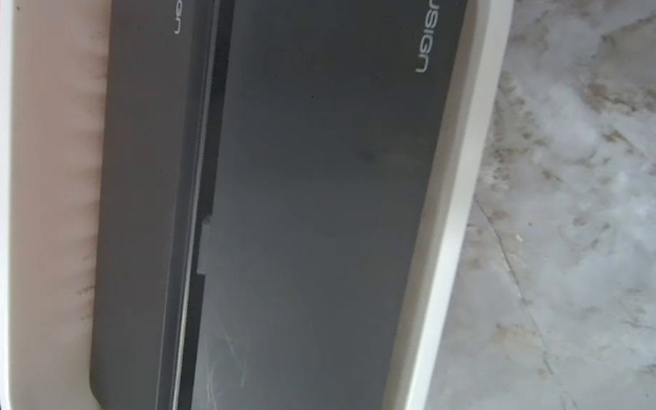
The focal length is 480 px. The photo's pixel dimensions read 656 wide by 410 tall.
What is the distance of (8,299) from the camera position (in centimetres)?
17.3

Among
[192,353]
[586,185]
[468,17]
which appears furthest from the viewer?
[586,185]

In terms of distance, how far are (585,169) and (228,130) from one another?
141 millimetres

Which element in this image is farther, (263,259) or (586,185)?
(586,185)

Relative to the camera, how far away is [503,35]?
0.135 meters

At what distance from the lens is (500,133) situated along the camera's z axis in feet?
0.661

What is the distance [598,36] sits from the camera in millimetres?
191

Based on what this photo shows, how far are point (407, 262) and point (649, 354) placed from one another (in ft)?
0.395

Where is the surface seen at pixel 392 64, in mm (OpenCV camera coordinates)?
(18, -39, 148)

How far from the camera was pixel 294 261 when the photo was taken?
156mm

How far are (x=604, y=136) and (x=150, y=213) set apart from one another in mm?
176

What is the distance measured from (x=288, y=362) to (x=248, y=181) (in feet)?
0.196

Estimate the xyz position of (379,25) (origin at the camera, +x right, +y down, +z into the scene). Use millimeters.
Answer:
(14, -49, 145)

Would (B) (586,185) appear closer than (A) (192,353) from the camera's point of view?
No

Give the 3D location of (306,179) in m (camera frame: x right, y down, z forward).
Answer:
(-0.008, -0.007, 0.152)

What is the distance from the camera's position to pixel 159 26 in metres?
0.166

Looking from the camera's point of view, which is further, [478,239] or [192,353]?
[478,239]

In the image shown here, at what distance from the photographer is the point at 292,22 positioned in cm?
14.3

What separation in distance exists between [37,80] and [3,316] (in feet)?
0.282

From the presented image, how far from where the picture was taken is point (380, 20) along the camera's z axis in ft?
0.475

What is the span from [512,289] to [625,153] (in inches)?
2.54

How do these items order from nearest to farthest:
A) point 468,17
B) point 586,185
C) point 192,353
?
point 468,17 → point 192,353 → point 586,185

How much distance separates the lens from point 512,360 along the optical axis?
21.4 centimetres
